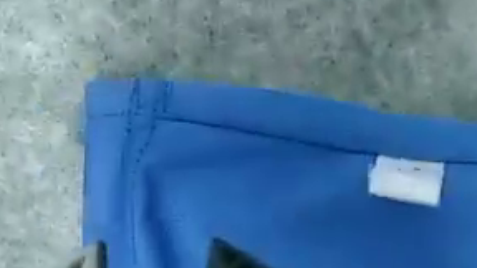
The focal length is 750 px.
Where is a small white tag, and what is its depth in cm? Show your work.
Position in the image: (406, 181)
Edge pixels: (367, 176), (441, 185)
Apparent size = sqrt((441 - 367)**2 + (185 - 176)**2) = 75 px
Physical size ~ 1.5 cm
Distance from the camera = focal length * physical size / apparent size = 750 * 1.5 / 75 = 15.0 cm
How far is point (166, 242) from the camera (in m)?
0.158
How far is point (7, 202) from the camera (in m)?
0.178
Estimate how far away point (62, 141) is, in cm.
17.7
